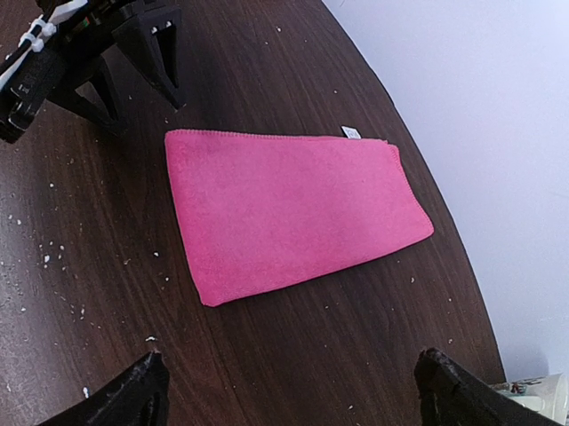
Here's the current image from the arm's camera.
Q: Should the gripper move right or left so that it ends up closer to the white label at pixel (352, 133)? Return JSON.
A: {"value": "right"}
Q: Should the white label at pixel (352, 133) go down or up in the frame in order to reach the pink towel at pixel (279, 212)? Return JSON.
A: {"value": "down"}
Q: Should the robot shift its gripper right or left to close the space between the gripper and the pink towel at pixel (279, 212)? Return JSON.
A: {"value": "left"}
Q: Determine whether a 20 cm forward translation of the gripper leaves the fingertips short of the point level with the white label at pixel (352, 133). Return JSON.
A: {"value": true}
